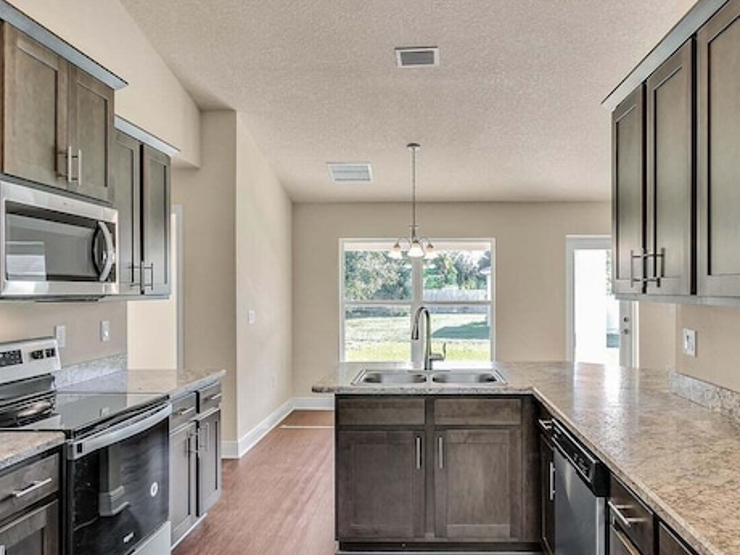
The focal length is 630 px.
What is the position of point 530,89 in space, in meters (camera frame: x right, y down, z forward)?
(1.20, -1.40, 4.61)

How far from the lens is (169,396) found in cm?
311

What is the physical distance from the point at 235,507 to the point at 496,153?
375 centimetres

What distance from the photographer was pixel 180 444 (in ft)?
10.8

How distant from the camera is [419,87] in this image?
4.72 m

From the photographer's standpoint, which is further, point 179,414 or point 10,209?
point 179,414

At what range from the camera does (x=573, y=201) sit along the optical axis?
7.07 metres

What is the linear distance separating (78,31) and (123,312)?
5.45 ft

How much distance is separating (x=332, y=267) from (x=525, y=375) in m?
4.16

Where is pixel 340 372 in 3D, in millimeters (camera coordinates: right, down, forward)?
(-172, 568, 3755)

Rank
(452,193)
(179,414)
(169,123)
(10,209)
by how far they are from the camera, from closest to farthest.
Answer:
(10,209) → (179,414) → (169,123) → (452,193)

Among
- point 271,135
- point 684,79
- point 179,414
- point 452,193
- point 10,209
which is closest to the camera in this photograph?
point 684,79

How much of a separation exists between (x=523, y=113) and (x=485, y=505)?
10.4ft

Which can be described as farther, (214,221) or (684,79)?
(214,221)

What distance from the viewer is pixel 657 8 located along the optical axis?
3.60 m

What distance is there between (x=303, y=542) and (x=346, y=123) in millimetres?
3370

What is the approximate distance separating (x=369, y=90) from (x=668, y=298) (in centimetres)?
324

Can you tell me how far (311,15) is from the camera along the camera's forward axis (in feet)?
13.0

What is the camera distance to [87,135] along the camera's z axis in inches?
117

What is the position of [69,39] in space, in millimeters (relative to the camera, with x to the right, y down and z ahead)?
(-1669, -1331, 3704)

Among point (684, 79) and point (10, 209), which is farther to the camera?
point (10, 209)

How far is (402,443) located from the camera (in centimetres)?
317

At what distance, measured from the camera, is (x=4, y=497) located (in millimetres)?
1957
